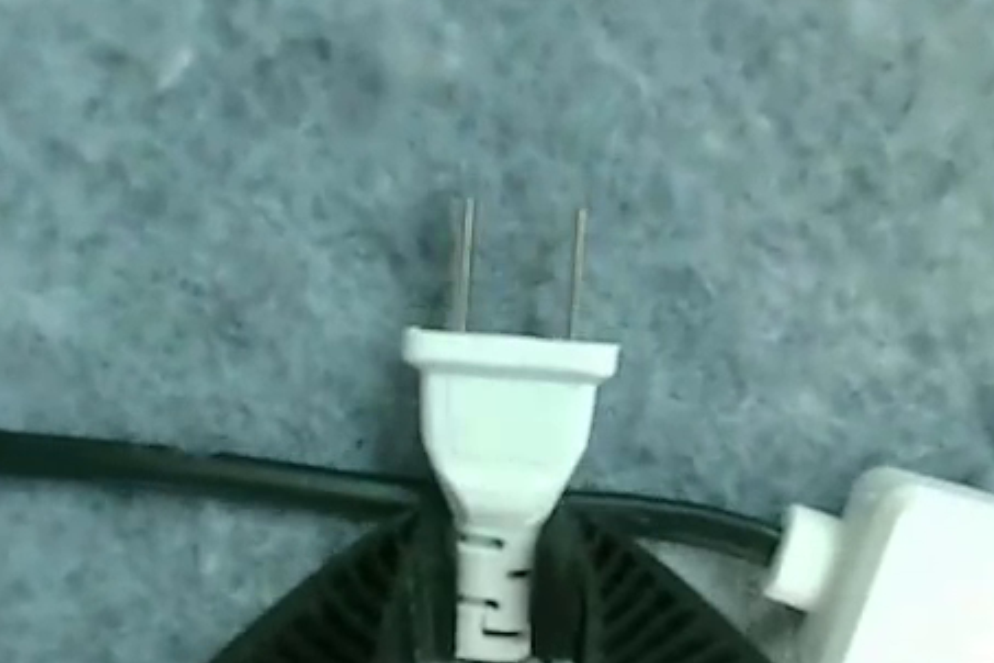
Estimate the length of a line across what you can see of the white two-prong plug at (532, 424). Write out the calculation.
Physical span ~ 1.8 cm
Edge pixels: (424, 444), (593, 414)
Span in the image = sqrt((593 - 424)**2 + (444 - 414)**2) = 172 px
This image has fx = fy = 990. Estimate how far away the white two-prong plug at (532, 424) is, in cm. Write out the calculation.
Distance = focal length * physical span / span in the image = 990 * 1.8 / 172 = 10.4 cm
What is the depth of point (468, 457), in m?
0.106
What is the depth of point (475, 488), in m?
0.107
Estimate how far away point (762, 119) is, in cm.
12.0
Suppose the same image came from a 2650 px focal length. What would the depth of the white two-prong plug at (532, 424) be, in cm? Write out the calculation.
Distance = focal length * physical span / span in the image = 2650 * 1.8 / 172 = 27.7 cm
